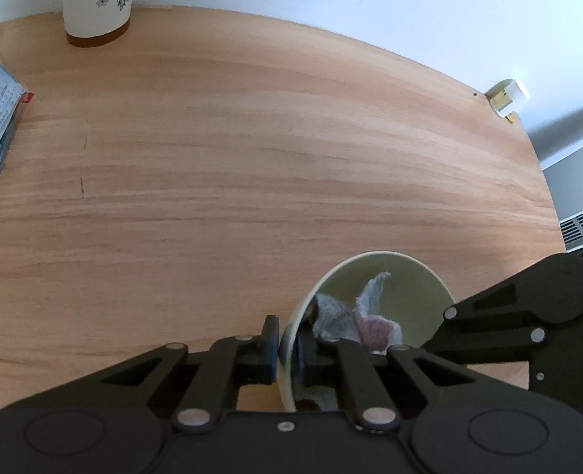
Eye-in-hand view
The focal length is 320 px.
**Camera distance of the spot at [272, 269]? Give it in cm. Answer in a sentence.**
The spot at [272, 269] is at a depth of 19.4cm.

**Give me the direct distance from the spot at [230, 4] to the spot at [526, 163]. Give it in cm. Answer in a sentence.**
Taking depth into account, the spot at [230, 4] and the spot at [526, 163] are 46.2cm apart.

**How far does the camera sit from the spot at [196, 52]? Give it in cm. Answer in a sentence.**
The spot at [196, 52] sits 21.7cm from the camera.

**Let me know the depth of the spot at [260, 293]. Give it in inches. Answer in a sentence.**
Relative to the camera, the spot at [260, 293] sits at a depth of 7.4in.

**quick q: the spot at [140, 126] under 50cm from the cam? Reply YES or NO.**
YES

